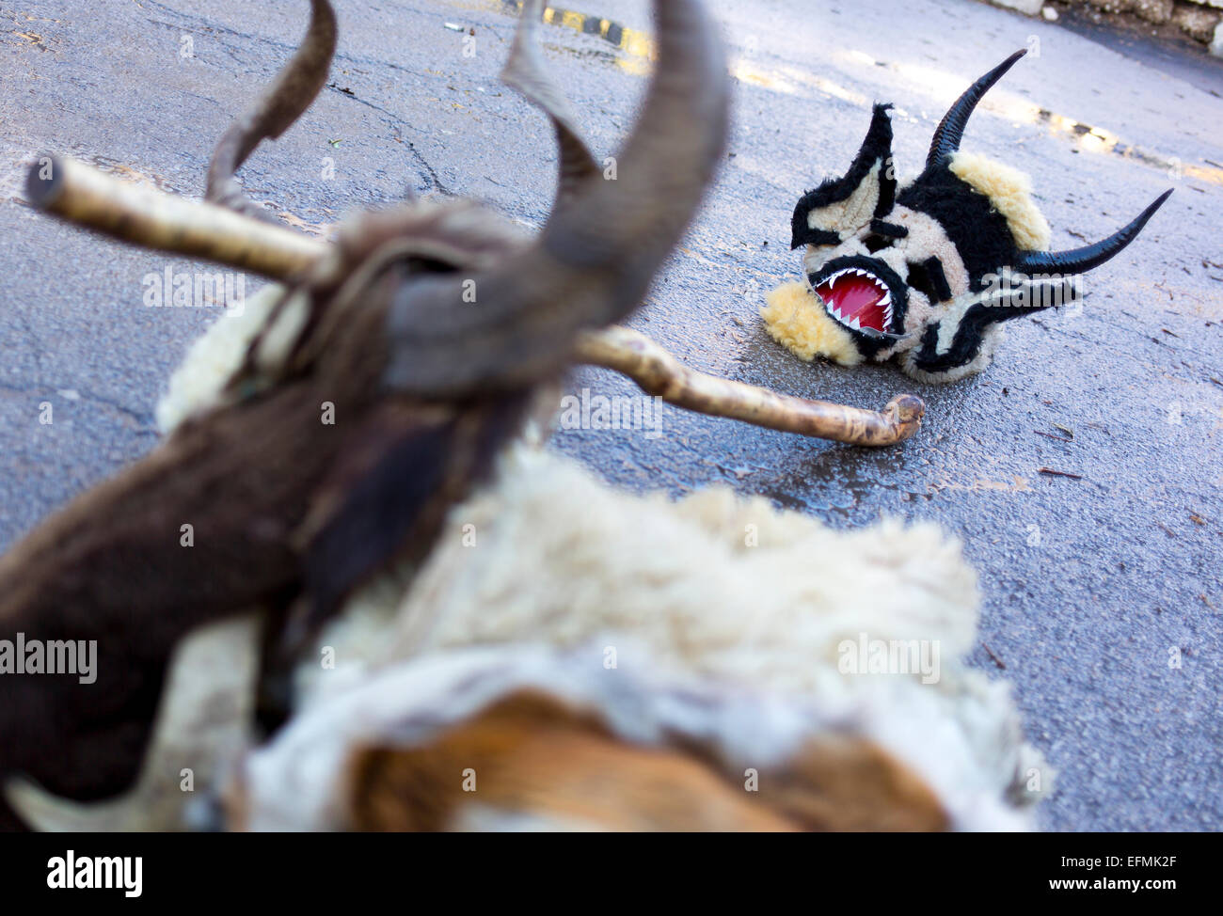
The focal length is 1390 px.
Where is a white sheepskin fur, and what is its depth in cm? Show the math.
Location: (655, 623)
Opposite edges: (159, 416), (1003, 685)
Apparent span = sqrt((1003 - 159)**2 + (685 - 416)**2) = 886 px
Real span ~ 61.2 cm
Distance = focal length * real span / apparent span = 1390 * 61.2 / 886 = 96.0 cm
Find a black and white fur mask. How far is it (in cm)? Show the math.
Location: (928, 257)
Opposite edges: (762, 312), (1169, 191)
Apparent span = sqrt((1169 - 762)**2 + (312 - 191)**2) = 425 px
Real span ~ 67.5 cm
Distance = focal length * real span / apparent span = 1390 * 67.5 / 425 = 220.8 cm
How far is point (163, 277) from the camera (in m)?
2.02
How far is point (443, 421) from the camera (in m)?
0.93
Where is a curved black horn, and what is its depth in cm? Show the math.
Location: (1087, 251)
Opposite edges: (1023, 272), (1170, 194)
Apparent span = sqrt((1170 - 1023)**2 + (272 - 194)**2) = 166 px
Real span ~ 24.9 cm
Distance = focal length * real span / apparent span = 1390 * 24.9 / 166 = 208.5 cm
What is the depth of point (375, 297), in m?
0.95
